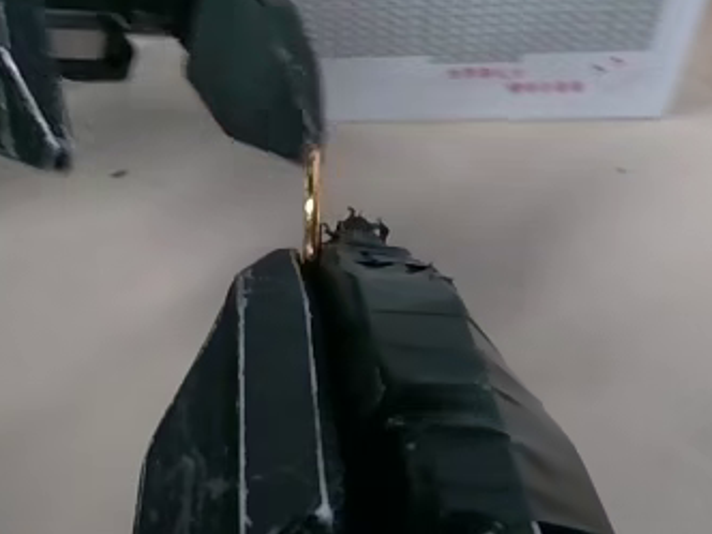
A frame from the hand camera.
**Question:** How long would a straight line from point x=704, y=417 to point x=642, y=61 be, in metres? Leave out the unit.
**Answer:** 0.130

**Question:** I'd like the distance from the camera to point x=174, y=517. I need it in metres. Leave out the unit.
**Answer:** 0.060

**Question:** How far back from the lens is point x=704, y=417, in metres? Leave out the unit.
**Answer:** 0.261

**Question:** Estimate the true distance between point x=174, y=517 and point x=427, y=378. I need it in metres. Leave out the unit.
**Answer:** 0.022

**Question:** What is the depth value of point x=427, y=378, in metres? Leave out the unit.
**Answer:** 0.068

